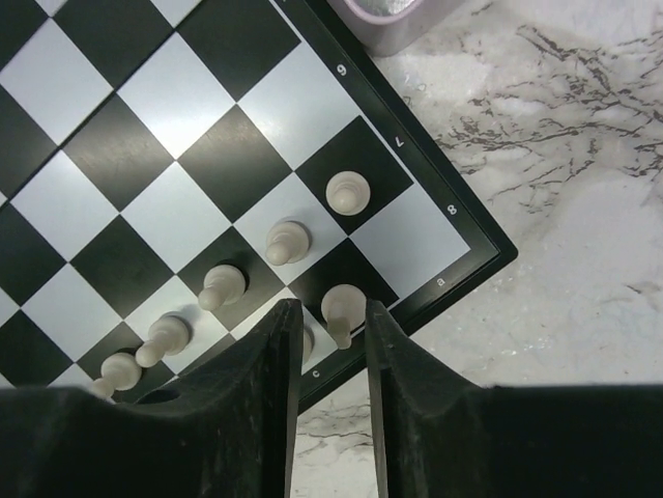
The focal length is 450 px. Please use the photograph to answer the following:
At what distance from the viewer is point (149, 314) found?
0.19 metres

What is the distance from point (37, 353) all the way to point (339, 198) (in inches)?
5.78

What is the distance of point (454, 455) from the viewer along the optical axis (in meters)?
0.04

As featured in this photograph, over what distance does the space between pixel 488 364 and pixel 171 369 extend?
13.6 cm

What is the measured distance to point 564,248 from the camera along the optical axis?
0.18m

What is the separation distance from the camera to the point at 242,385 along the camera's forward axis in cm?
7.9

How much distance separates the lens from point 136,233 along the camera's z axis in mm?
178

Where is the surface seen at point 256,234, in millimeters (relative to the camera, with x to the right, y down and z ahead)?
(-29, -5, 174)

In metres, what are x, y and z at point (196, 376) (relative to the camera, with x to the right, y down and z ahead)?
(-0.026, 0.024, 0.087)

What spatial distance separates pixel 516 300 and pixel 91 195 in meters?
0.18

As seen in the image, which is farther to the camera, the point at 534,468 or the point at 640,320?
the point at 640,320

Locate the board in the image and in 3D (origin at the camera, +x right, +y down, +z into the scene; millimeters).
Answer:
(155, 115), at (-64, -49, 167)

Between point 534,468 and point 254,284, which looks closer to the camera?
point 534,468

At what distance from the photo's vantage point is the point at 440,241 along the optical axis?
16.7cm

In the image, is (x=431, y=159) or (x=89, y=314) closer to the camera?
(x=431, y=159)

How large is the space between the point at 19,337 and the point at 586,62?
0.25 m

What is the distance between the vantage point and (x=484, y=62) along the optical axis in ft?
0.55

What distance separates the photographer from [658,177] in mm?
169
